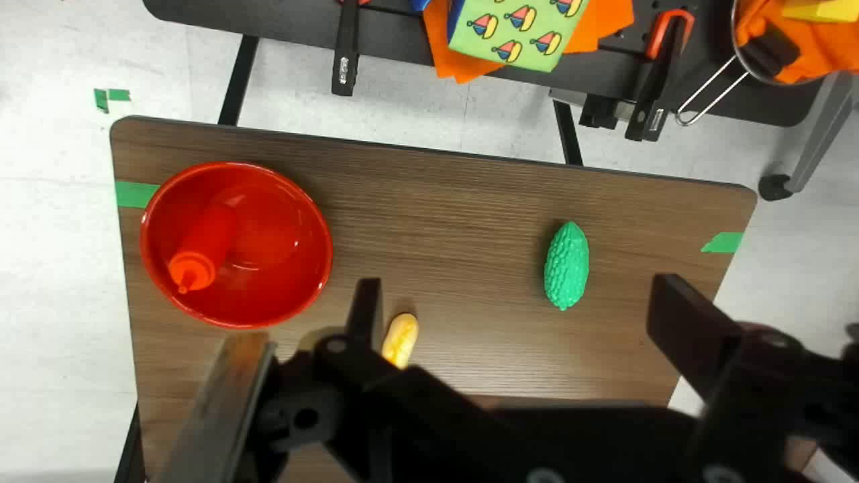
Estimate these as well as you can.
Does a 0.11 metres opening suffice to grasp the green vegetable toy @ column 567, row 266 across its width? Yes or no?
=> yes
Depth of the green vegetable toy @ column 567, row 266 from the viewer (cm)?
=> 50.3 centimetres
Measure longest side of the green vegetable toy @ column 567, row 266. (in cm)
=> 9.4 centimetres
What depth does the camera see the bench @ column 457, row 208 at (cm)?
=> 49.5 centimetres
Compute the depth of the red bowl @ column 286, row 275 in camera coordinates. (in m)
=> 0.494 metres
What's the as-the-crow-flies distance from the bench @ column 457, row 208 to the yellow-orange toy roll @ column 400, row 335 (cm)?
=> 14.8 centimetres
